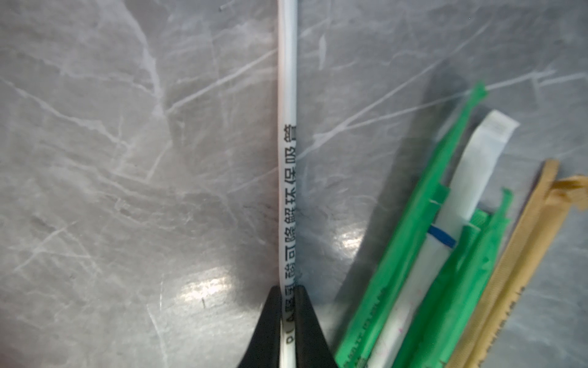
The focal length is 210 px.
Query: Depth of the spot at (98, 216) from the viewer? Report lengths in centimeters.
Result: 8.8 cm.
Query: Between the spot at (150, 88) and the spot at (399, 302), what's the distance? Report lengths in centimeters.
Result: 13.5 cm.
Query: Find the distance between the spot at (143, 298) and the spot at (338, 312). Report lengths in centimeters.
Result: 9.2 cm.
